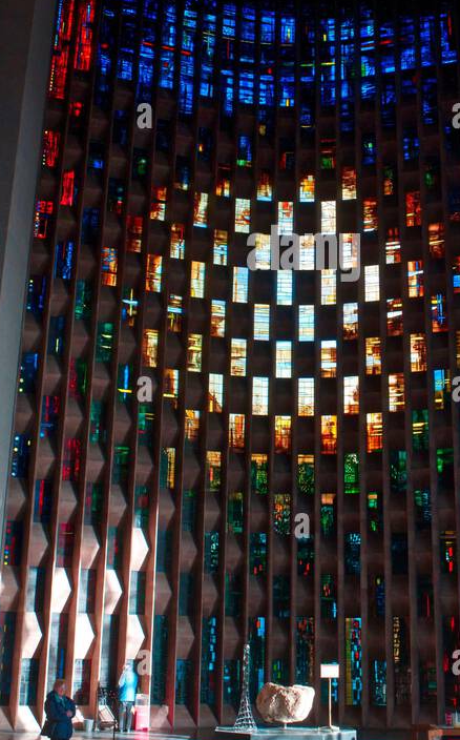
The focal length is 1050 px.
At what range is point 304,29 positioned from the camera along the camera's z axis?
2944 centimetres

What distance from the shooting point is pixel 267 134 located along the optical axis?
28.8 meters

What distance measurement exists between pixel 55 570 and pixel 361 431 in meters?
8.05

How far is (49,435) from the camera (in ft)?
82.2

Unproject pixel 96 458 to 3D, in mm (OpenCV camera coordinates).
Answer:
(-3156, 2081, 25362)

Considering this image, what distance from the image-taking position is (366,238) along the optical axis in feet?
90.7

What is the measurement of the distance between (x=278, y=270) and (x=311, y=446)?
16.0 feet

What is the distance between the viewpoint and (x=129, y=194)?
27.0 m

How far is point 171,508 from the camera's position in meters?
25.6

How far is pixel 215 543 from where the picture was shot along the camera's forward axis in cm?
2594

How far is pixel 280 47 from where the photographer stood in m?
29.3

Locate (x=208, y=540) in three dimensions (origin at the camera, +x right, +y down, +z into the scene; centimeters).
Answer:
(-50, 412, 2586)

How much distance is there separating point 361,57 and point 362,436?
10.8m

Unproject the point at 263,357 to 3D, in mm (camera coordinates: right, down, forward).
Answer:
(868, -327, 27276)

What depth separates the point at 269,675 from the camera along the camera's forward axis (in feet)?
82.1

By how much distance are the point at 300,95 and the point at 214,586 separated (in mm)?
13500

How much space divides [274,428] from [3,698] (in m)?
8.80

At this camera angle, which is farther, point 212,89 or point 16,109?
point 212,89

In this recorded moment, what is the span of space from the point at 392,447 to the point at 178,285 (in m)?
6.84
